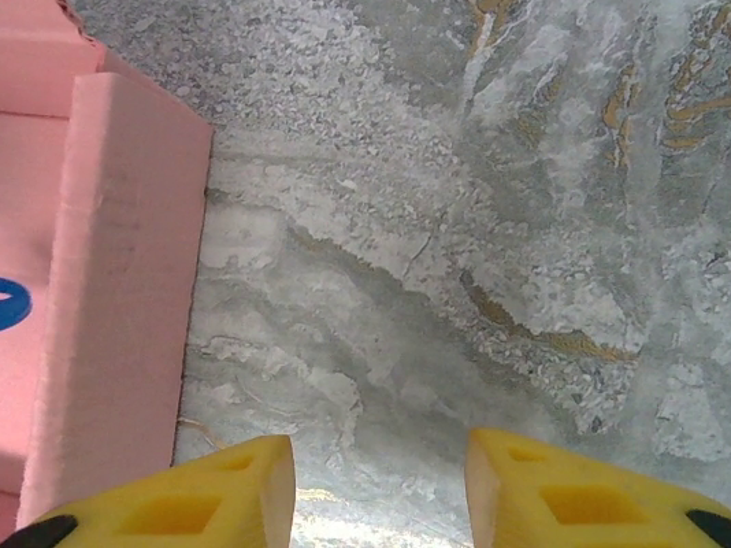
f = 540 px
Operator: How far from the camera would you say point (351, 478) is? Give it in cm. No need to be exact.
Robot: 13
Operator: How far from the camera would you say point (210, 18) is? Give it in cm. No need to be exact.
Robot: 13
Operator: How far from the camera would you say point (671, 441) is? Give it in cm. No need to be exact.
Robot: 11
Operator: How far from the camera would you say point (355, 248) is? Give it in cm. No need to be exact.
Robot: 12
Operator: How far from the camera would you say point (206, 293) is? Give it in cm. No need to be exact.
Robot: 13
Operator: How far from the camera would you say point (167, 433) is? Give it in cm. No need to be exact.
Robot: 13
